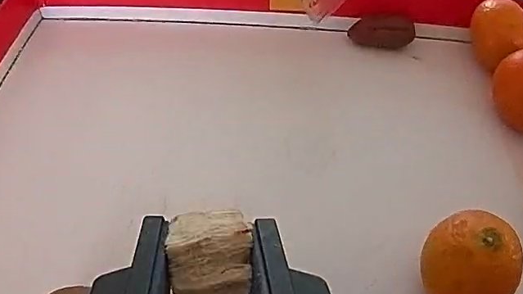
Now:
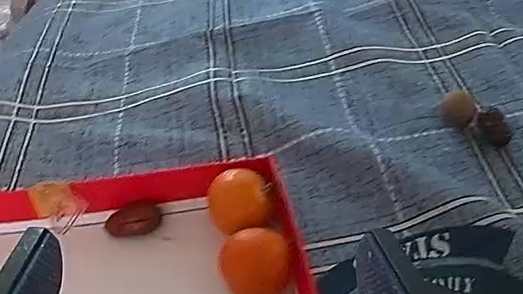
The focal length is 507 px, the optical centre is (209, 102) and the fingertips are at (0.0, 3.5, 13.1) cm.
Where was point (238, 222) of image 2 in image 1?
[514, 44]
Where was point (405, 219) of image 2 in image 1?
out of view
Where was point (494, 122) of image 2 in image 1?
out of view
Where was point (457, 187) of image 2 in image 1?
out of view
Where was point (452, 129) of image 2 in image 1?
out of view
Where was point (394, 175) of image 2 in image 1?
out of view
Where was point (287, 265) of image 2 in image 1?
out of view
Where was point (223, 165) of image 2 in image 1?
out of view
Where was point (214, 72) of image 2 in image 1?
out of view
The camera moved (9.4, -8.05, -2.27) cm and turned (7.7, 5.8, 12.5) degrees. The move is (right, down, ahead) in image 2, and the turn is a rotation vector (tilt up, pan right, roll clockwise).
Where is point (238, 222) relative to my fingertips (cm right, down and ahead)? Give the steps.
Match in image 1: (514, 44)
Lens distortion: too large to triangulate
Estimated depth ≈ 23.6 cm
Right of the camera = (x - centre x) × depth / focal length = (238 - 209) × 23.6 / 507 = 1.3 cm
Down from the camera = (y - centre y) × depth / focal length = (222 - 102) × 23.6 / 507 = 5.6 cm
From the fingertips = (right, down, depth) - fingertips = (1.3, 5.6, 23.6) - (0.0, 3.5, 13.1) = (1.3, 2.1, 10.5) cm
Between the fingers? no
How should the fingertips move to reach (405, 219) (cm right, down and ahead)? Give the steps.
Match in image 1: out of view, so can't triangulate
Estimated depth ≈ 24.0 cm
Right of the camera ≈ 10.0 cm
Down from the camera ≈ 6.0 cm
From the fingertips = (right, down, depth) - fingertips = (10.0, 6.0, 24.0) - (0.0, 3.5, 13.1) = (10.0, 2.5, 10.9) cm
Between the fingers? no
